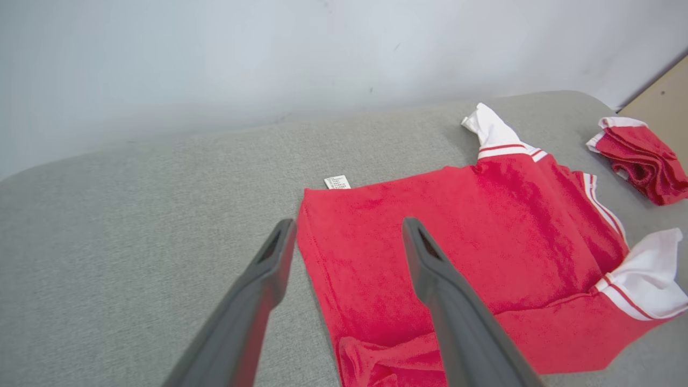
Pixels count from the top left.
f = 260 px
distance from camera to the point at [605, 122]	0.409 m
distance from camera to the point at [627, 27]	0.682 m
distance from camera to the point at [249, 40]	0.413 m
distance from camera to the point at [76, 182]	0.271 m
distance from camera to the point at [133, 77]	0.397 m
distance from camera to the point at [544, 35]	0.614 m
